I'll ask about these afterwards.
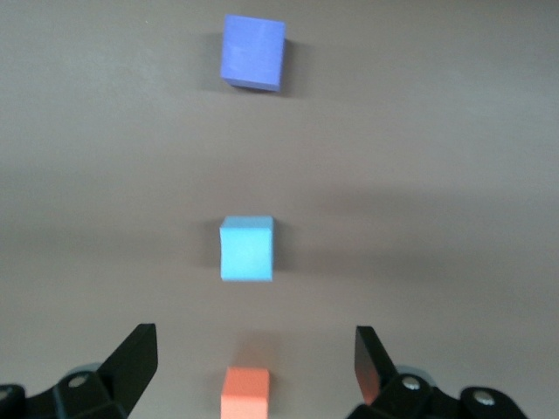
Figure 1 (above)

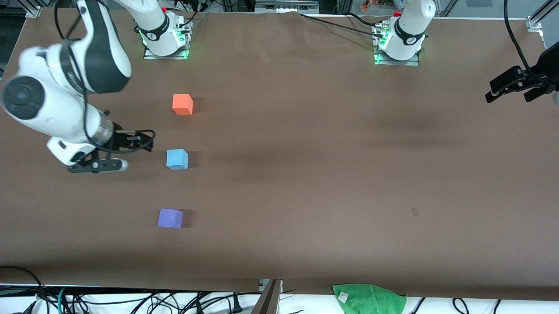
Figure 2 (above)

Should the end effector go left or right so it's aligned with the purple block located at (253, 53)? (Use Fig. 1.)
Left.

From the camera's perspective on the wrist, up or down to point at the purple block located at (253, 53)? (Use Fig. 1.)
Up.

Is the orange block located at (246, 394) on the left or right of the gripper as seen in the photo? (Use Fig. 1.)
Left.

